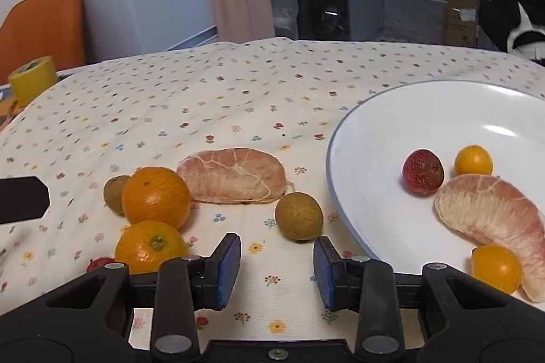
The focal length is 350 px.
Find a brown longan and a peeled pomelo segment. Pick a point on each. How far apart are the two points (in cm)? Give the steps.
Brown longan: at (298, 216), depth ≈ 18.3 cm
Peeled pomelo segment: at (498, 219), depth ≈ 15.6 cm
Offset across the image ≈ 10.4 cm
Depth offset = 18.3 - 15.6 = 2.7 cm
Total distance = sqrt(offset across the image^2 + depth offset^2) = sqrt(10.4^2 + 2.7^2) = 10.7 cm
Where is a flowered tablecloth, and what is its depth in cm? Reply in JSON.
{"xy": [173, 102], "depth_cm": 32.7}
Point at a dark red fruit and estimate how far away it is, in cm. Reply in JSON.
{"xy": [422, 171], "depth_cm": 19.3}
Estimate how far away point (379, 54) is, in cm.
40.2
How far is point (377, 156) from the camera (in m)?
0.210
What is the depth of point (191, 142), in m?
0.276
